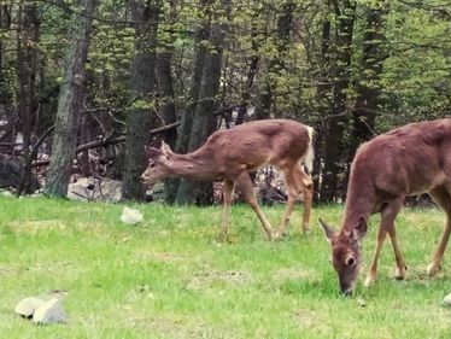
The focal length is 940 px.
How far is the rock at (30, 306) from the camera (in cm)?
717.2
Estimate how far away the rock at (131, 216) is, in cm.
1275.8
